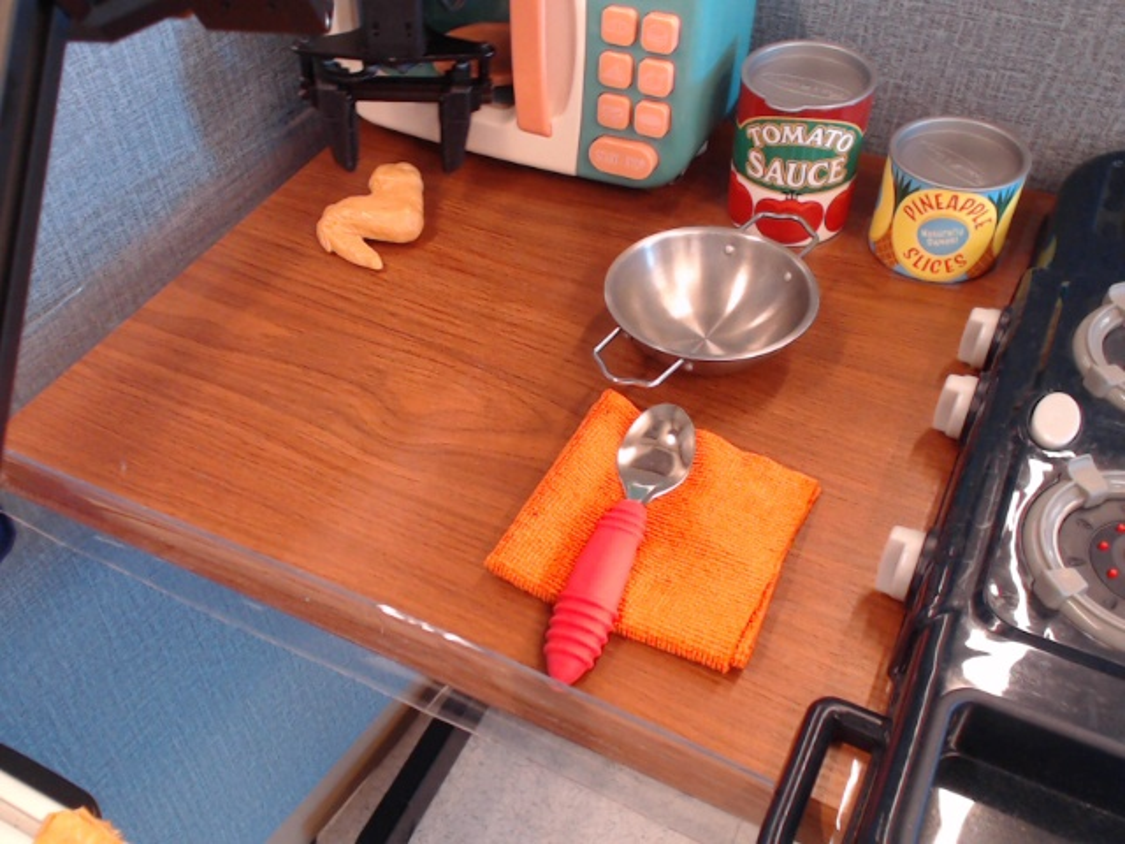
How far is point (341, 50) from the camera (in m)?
0.56
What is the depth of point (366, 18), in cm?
53.6
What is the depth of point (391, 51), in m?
0.55
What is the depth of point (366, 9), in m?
0.53
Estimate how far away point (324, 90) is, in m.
0.56
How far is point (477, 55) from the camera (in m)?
0.56
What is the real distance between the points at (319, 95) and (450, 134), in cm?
7.1
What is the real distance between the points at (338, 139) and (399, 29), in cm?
7.2
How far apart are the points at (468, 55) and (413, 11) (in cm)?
3.6
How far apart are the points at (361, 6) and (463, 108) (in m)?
0.07
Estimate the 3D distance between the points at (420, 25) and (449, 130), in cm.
5.5
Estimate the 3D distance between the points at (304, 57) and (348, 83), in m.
0.03
